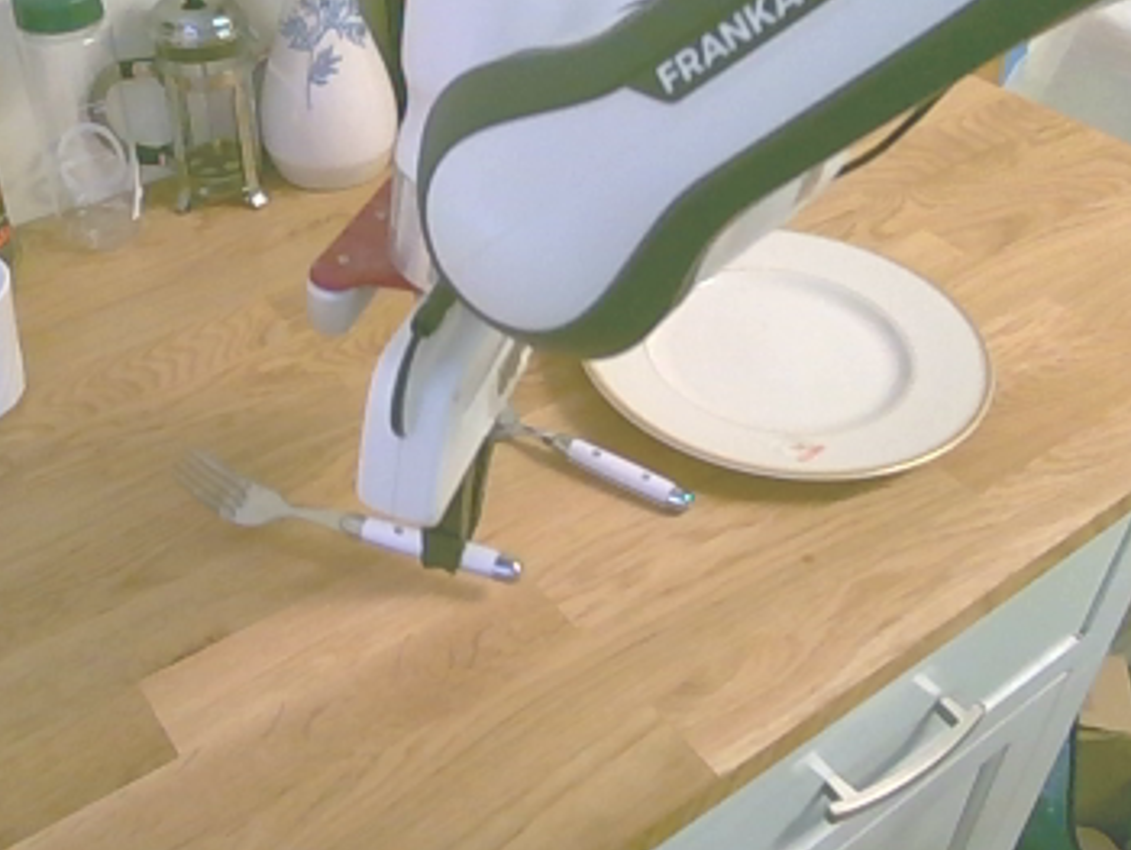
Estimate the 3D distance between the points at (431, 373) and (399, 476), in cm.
4.7
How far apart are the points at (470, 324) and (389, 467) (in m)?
0.066
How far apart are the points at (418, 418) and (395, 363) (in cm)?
2.8
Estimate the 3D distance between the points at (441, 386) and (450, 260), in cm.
10.4
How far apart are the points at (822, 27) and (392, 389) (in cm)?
22.6
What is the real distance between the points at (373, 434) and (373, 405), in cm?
1.3
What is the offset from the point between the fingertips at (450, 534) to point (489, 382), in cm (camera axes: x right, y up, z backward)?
1.6, 8.3, 10.1
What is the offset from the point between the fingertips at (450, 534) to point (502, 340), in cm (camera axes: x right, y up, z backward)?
2.2, 10.1, 8.6
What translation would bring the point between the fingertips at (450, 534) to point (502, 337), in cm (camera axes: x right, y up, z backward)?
2.2, 10.3, 8.8
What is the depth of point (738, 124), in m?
0.335
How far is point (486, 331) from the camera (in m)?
0.522
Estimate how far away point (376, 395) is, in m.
0.499
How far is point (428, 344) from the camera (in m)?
0.495
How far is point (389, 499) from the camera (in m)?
0.516
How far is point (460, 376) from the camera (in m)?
0.499
